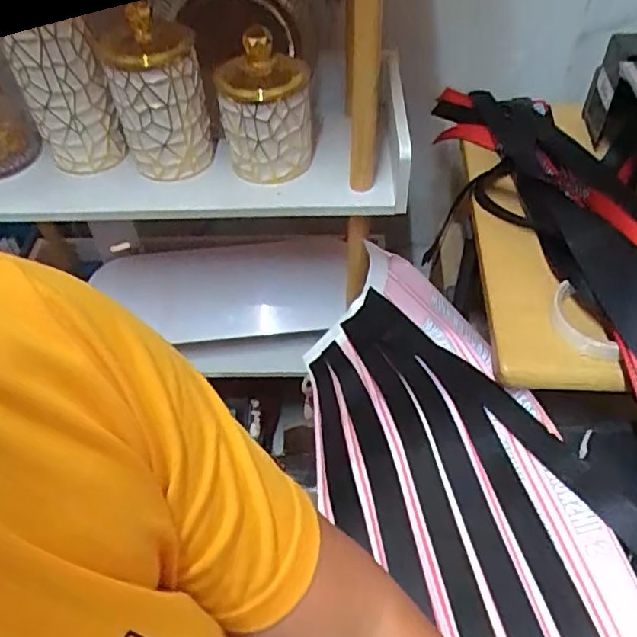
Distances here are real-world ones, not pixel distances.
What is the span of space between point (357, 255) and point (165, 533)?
0.562 meters

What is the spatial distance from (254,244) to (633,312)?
25.99 inches

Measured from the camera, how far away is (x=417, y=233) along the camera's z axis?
1.169 meters

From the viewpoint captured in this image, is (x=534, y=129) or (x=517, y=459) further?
(x=534, y=129)

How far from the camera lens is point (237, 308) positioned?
1.130 m

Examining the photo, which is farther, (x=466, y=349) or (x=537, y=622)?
(x=466, y=349)

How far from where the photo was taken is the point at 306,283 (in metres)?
1.022

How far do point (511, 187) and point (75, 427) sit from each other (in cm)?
59.6

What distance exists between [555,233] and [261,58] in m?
0.378

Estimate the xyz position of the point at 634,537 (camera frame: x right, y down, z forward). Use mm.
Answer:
(231, 160, 432)

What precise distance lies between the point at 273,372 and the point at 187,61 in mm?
454

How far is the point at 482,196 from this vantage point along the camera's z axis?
2.145 feet

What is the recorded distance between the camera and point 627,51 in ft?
2.109

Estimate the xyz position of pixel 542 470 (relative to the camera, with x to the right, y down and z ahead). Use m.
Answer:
(0.179, 0.121, 0.473)

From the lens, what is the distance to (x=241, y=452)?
28.5 cm

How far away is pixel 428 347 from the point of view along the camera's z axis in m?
0.629

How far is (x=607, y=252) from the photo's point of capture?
52.3 cm

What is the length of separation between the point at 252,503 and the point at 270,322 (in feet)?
2.750

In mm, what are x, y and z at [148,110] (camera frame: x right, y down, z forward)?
(-196, -240, 686)

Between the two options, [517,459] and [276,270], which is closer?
[517,459]

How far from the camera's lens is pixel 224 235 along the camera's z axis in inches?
41.47

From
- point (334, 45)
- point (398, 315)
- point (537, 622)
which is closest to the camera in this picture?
point (537, 622)

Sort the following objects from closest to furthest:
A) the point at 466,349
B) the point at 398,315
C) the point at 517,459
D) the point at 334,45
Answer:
the point at 517,459, the point at 466,349, the point at 398,315, the point at 334,45
